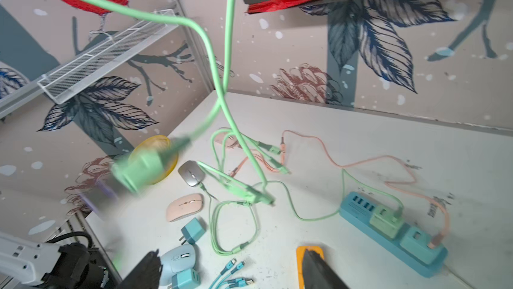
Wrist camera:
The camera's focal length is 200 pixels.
Question: Left/right offset of the blue power strip at (378, 236) with respect to the end effector?
[A] 10 inches right
[B] 10 inches left
Answer: A

